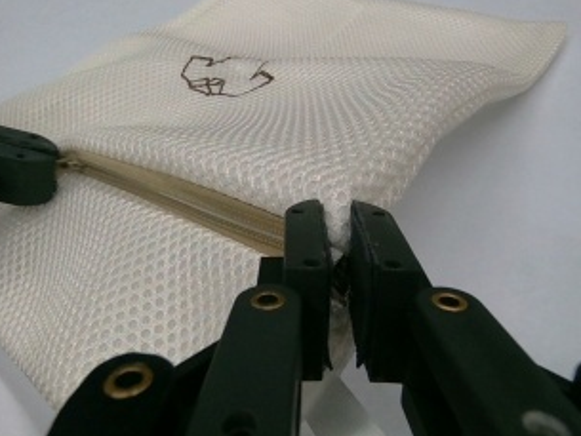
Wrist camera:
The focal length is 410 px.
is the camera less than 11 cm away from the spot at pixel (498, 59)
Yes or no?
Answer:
no
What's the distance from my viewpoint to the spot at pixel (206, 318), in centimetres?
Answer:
11.3
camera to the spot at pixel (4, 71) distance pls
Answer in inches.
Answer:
13.7
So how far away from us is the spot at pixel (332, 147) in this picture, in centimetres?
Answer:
14.4
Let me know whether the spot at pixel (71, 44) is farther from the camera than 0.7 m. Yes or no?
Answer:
no
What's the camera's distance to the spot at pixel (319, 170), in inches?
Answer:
4.9
